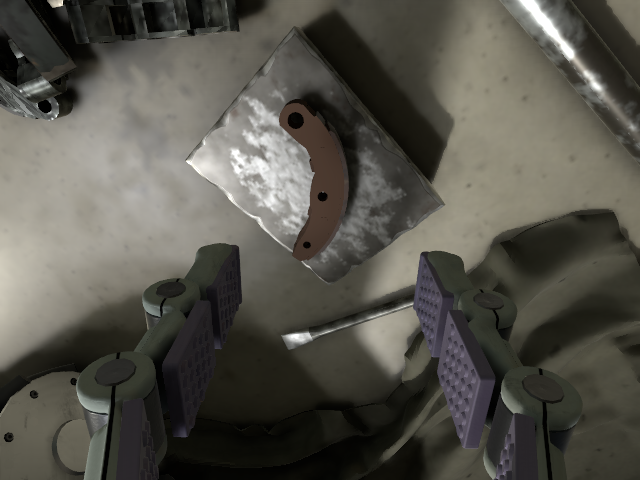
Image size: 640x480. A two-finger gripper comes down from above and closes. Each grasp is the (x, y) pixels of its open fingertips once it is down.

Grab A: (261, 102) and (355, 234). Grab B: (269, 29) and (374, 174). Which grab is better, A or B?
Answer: A

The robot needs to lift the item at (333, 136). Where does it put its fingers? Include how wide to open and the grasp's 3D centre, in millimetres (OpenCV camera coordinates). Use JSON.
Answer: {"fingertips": [[289, 181], [369, 176]], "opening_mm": 44, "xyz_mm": [5, -33, 239]}

